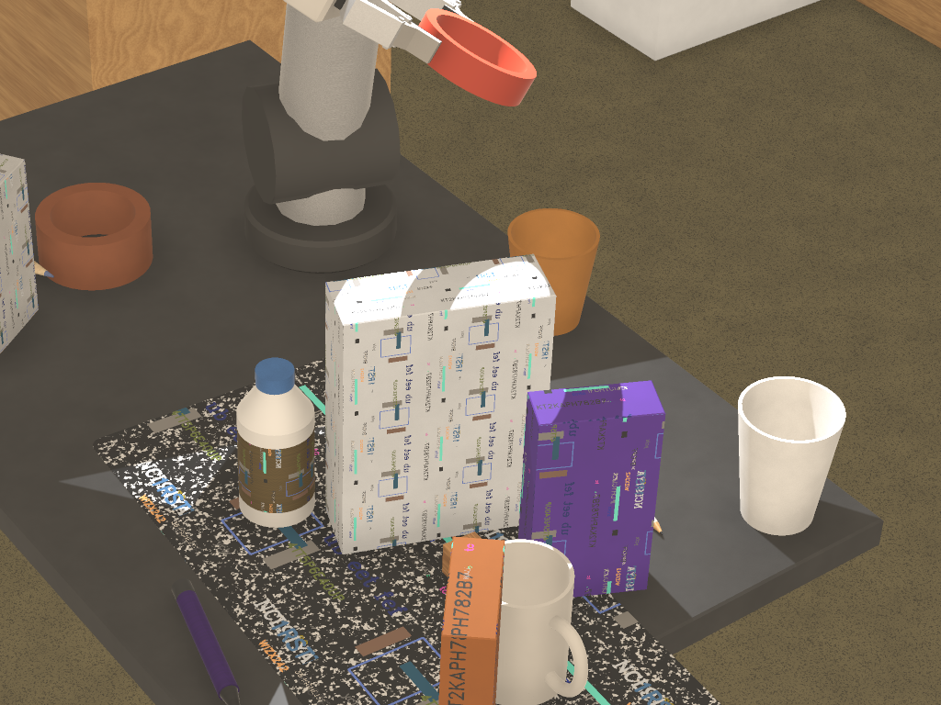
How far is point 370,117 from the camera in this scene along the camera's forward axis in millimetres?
2100

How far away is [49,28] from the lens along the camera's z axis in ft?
10.09

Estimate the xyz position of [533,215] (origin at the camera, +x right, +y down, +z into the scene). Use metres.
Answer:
(0.055, -0.120, 2.083)

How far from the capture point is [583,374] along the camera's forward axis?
204.4cm

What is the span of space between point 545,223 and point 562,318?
0.285 feet

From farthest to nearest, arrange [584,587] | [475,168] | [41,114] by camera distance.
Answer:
[475,168] > [41,114] > [584,587]

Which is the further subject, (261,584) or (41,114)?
(41,114)

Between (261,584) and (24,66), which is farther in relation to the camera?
(24,66)

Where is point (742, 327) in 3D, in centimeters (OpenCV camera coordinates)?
(36.0, -3.4, 315.4)

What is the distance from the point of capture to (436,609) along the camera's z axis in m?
1.80

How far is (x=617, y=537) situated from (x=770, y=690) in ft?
2.90

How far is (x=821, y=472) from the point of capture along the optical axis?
1848 mm

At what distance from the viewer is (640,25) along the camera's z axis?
12.146 ft

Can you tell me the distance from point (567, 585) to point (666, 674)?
112mm

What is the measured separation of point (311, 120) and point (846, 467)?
1.10m

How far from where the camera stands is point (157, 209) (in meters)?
2.22

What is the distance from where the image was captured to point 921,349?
10.265ft
